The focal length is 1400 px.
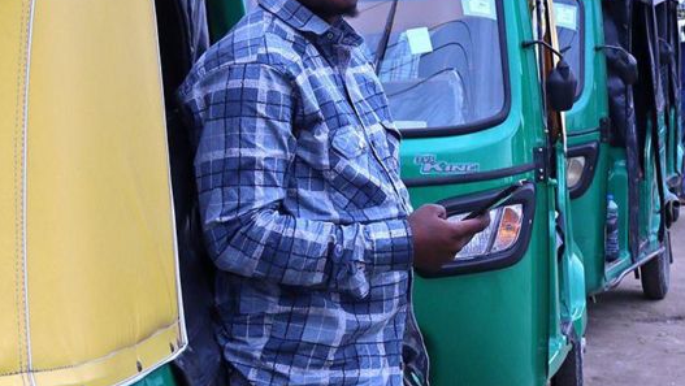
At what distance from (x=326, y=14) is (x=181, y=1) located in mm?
340

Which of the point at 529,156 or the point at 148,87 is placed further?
the point at 529,156

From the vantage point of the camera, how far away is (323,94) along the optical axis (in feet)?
8.17

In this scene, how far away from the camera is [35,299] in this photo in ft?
6.31

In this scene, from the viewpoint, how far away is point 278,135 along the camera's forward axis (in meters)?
2.41

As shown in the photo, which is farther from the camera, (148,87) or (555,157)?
(555,157)

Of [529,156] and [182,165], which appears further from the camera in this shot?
[529,156]

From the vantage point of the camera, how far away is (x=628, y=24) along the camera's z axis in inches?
347

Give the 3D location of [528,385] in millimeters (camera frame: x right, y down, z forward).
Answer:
(671, 694, 5031)

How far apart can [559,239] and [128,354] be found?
148 inches

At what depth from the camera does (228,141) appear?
95.0 inches

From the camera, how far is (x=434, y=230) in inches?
98.8

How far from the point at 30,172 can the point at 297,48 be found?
72 cm

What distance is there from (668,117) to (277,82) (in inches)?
360

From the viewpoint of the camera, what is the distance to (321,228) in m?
2.41

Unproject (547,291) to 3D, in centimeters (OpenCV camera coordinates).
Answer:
(76, 37, 517)

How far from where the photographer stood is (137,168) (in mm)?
2244

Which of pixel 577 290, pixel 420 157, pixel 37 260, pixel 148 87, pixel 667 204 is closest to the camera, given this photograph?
pixel 37 260

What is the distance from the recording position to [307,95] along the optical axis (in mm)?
2460

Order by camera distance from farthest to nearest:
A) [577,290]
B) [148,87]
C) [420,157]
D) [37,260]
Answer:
[577,290] > [420,157] > [148,87] > [37,260]

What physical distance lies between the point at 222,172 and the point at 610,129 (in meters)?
5.73

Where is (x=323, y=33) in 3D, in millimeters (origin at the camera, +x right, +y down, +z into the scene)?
(-36, -296, 2582)

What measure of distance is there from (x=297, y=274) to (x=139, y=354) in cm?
34
